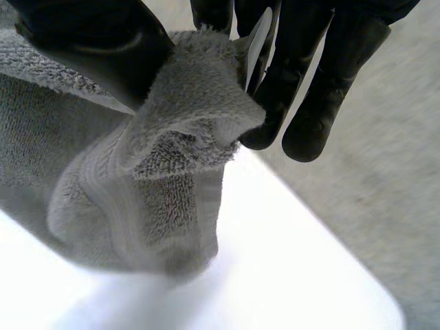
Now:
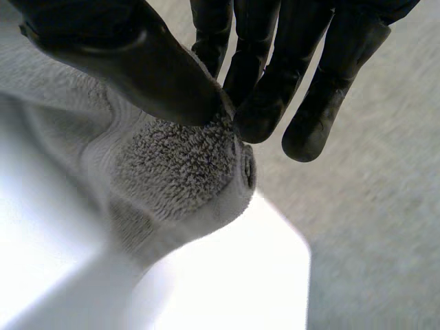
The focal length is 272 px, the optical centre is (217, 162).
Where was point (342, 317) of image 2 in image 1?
out of view
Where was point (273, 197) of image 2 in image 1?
[352, 243]
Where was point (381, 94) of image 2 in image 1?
out of view
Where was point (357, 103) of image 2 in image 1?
out of view
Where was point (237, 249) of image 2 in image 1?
[310, 317]
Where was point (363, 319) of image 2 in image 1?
out of view
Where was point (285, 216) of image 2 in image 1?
[368, 266]
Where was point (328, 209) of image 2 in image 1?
[428, 265]
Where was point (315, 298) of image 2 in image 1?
out of view
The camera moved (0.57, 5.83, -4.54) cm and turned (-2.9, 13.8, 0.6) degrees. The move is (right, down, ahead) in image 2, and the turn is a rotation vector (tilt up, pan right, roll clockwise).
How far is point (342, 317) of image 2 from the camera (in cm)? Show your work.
Match in image 1: out of view, so can't triangulate
Estimated depth ≈ 77.6 cm
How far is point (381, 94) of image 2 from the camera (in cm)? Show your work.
Match in image 1: out of view, so can't triangulate
Estimated depth ≈ 60.5 cm
